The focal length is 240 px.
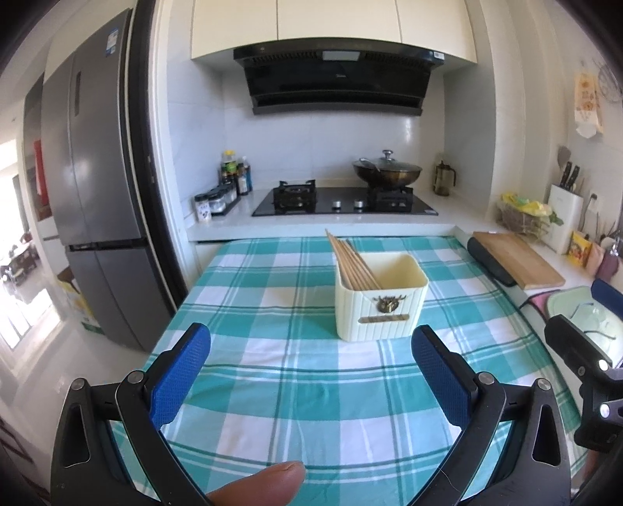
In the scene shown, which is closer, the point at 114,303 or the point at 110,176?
the point at 110,176

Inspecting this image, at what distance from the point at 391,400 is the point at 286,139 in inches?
49.15

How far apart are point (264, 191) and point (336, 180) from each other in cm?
40.0

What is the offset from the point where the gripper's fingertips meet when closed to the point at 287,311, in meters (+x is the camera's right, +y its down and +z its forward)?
(-0.048, 0.084, 0.384)

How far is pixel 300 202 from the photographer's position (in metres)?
1.010

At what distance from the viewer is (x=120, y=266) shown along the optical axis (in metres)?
0.866

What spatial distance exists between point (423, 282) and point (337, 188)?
35.97 inches

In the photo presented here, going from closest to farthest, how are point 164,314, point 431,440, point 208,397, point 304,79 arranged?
point 431,440, point 208,397, point 304,79, point 164,314

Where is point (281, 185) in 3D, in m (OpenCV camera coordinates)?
(-0.129, -0.336, 1.088)

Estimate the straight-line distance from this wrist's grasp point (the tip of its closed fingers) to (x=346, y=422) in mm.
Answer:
267

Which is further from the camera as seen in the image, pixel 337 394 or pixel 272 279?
pixel 272 279

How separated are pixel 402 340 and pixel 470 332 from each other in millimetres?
165

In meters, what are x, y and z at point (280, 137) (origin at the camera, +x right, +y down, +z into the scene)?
(-0.153, -0.649, 1.177)

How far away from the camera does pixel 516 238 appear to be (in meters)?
0.616

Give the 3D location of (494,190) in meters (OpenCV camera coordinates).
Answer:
(0.788, -0.288, 0.771)

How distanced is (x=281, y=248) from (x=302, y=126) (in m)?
0.771

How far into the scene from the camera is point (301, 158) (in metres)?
1.233

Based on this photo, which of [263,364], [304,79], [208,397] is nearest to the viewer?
[208,397]

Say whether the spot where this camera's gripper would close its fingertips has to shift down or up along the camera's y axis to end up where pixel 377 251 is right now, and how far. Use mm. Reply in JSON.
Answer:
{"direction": "up", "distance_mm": 54}

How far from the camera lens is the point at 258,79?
0.872m

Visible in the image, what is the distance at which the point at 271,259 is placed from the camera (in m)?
0.722

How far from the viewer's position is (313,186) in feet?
3.571

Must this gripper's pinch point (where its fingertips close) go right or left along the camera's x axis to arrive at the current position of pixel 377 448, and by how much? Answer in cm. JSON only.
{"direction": "right", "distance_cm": 9.5}

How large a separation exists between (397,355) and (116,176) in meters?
1.062

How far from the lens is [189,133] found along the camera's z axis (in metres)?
0.786

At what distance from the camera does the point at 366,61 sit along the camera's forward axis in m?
0.787

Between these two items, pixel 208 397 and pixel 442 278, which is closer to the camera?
pixel 208 397
